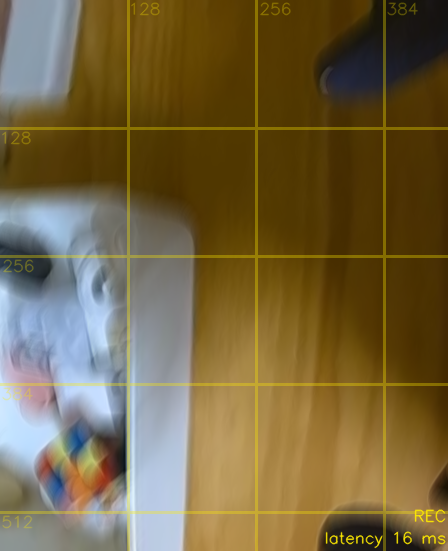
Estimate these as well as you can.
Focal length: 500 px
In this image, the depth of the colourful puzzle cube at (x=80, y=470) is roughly 33.9 centimeters.
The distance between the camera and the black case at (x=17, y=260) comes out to 36.5 centimeters.
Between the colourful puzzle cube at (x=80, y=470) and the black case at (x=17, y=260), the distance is 16.9 centimeters.
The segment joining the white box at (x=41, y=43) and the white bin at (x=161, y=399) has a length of 29.8 centimeters.
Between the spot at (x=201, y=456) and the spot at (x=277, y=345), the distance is 10.9 centimeters.
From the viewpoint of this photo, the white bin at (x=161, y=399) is 31.1 centimeters away.
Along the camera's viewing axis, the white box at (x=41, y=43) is 36.2 centimeters out.
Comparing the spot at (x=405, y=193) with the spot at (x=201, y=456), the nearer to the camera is the spot at (x=405, y=193).
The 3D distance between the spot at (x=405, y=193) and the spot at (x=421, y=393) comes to 12.2 centimeters.
